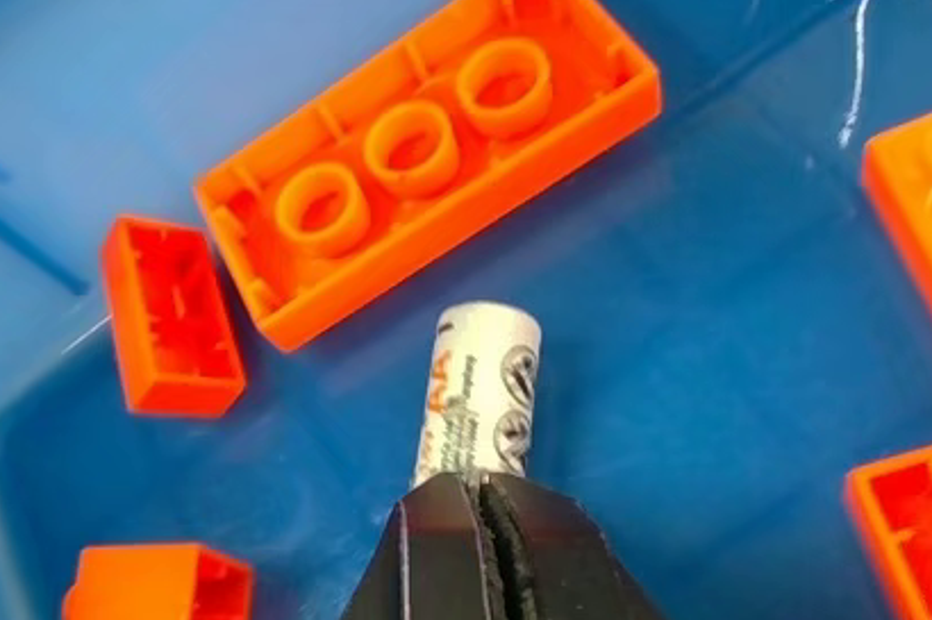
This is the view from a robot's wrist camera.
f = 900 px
longest extent of the long flat orange toy brick: 2.5 inches
the long flat orange toy brick distance to camera: 5.2 inches
camera depth of the small silver-grey cylindrical battery: 4.4 inches
